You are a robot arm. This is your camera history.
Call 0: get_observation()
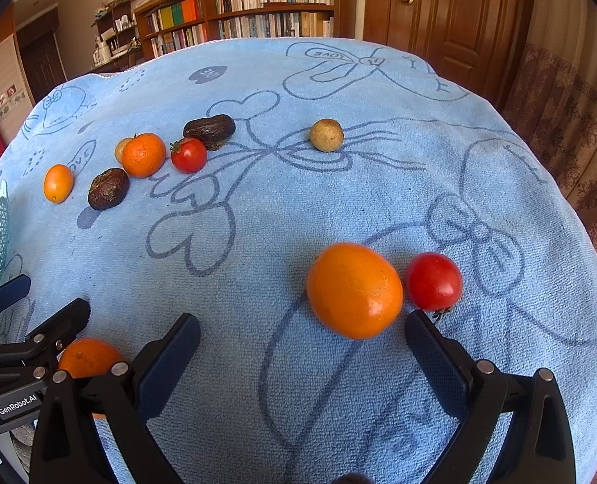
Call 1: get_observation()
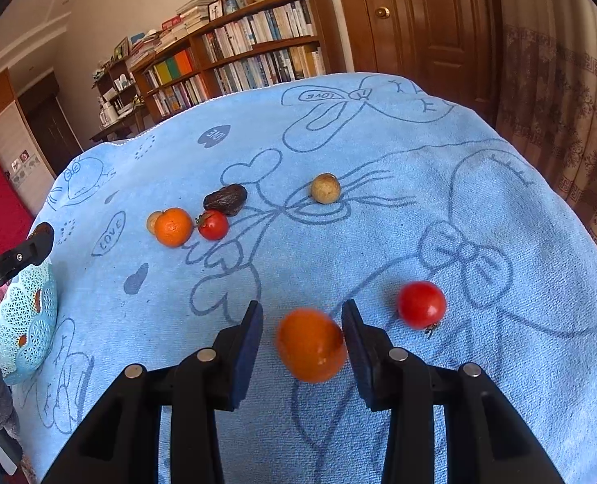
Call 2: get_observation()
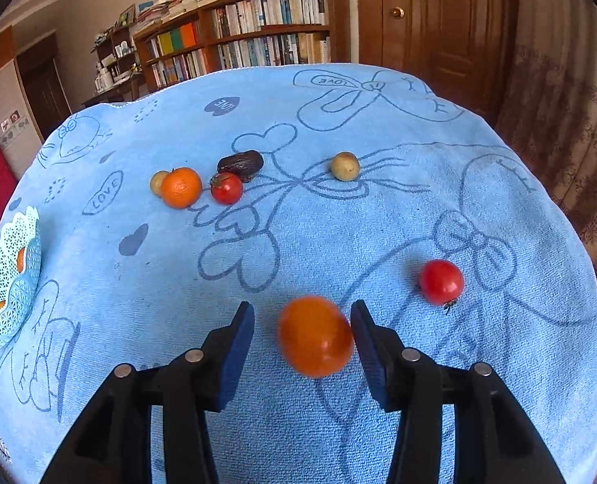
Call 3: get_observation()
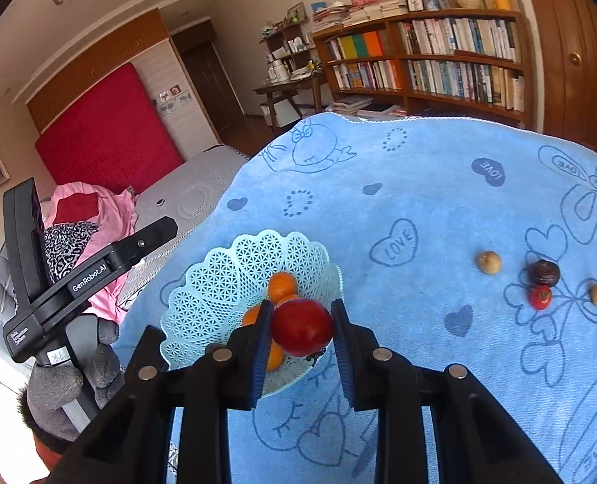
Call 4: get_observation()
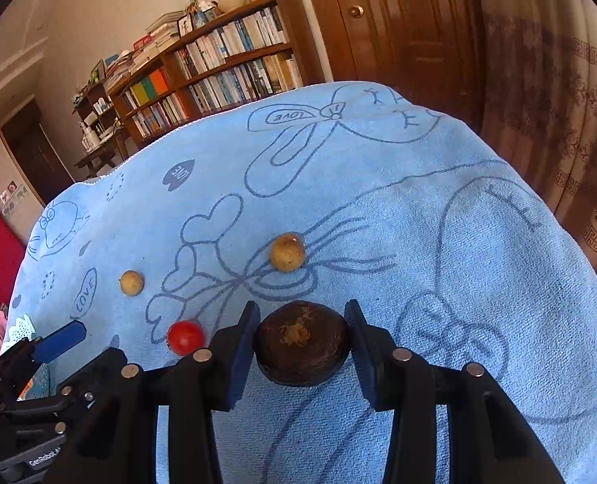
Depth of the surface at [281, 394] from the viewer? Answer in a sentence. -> Measured from the camera, the surface at [281, 394] is 13.0 cm away.
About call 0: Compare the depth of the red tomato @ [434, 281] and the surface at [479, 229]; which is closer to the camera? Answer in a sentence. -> Between the surface at [479, 229] and the red tomato @ [434, 281], the nearer to the camera turns out to be the red tomato @ [434, 281].
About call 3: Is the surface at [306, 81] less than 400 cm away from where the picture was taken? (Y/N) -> Y.
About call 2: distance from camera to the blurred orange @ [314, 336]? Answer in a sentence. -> From the lens, the blurred orange @ [314, 336] is about 10.3 cm away.
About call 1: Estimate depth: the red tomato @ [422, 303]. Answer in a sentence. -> Seen from the camera, the red tomato @ [422, 303] lies at a depth of 11.9 cm.
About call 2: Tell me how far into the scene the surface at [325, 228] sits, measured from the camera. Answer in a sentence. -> The surface at [325, 228] appears at a camera distance of 18.4 cm.
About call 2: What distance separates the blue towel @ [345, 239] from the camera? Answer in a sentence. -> The distance between the lens and the blue towel @ [345, 239] is 17.6 cm.
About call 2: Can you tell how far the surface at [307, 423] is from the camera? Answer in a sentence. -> The camera's distance to the surface at [307, 423] comes out to 10.4 cm.
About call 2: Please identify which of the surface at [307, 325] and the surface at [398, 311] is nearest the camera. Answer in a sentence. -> Looking at the surface at [307, 325] and the surface at [398, 311], what sits nearer the lens is the surface at [307, 325].
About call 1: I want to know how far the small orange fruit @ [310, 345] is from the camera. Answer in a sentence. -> The distance from the camera to the small orange fruit @ [310, 345] is 10.5 cm.
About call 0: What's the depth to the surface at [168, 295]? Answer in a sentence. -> Looking through the camera, the surface at [168, 295] is about 11.9 cm away.
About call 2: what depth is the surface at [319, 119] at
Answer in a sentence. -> Measured from the camera, the surface at [319, 119] is 28.9 cm away.
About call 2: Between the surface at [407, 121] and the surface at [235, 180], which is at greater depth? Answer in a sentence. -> Looking at the surface at [407, 121] and the surface at [235, 180], the one further back is the surface at [407, 121].
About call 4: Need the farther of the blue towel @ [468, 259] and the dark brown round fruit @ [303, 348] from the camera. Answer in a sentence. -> Of the blue towel @ [468, 259] and the dark brown round fruit @ [303, 348], the more distant from the viewpoint is the blue towel.
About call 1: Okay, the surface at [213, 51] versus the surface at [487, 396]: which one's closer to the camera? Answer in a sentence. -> Of the surface at [487, 396] and the surface at [213, 51], the one nearer the lens is the surface at [487, 396].
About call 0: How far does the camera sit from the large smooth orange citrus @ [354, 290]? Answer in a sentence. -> The large smooth orange citrus @ [354, 290] lies at roughly 8.9 cm from the camera.
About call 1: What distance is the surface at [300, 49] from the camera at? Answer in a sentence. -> The image puts the surface at [300, 49] at a depth of 100.6 cm.
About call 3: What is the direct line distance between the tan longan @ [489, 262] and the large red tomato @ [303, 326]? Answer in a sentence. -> The vector from the tan longan @ [489, 262] to the large red tomato @ [303, 326] has a length of 23.3 cm.
